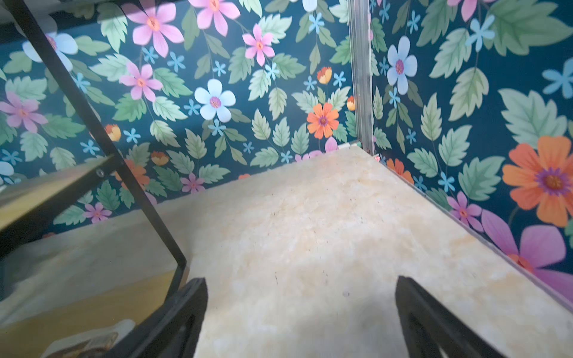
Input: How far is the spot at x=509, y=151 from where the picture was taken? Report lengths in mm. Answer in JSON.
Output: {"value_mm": 232}
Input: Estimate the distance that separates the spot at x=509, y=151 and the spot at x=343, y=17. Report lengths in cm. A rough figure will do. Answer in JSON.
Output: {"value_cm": 37}
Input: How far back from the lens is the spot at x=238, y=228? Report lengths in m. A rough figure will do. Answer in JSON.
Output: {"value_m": 0.35}
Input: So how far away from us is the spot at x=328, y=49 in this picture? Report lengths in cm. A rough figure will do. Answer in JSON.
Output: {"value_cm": 44}
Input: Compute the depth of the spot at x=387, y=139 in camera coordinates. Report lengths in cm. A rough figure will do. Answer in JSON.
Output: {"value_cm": 44}
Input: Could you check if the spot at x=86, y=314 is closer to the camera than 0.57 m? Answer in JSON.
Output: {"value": true}
